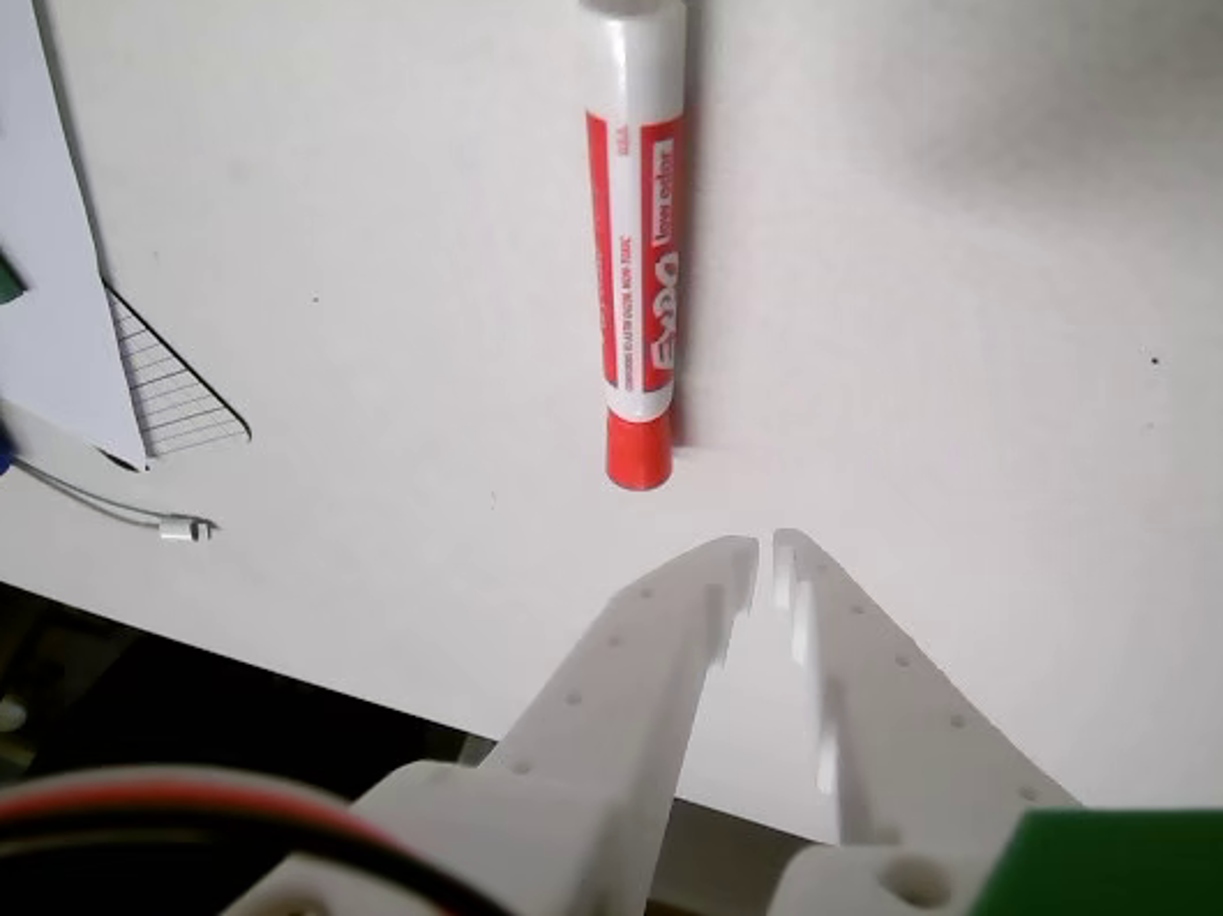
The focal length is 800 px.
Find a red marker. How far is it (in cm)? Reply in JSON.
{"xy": [640, 227], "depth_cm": 15.6}
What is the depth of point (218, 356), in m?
0.24
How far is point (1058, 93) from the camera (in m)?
0.14
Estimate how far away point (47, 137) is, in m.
0.20
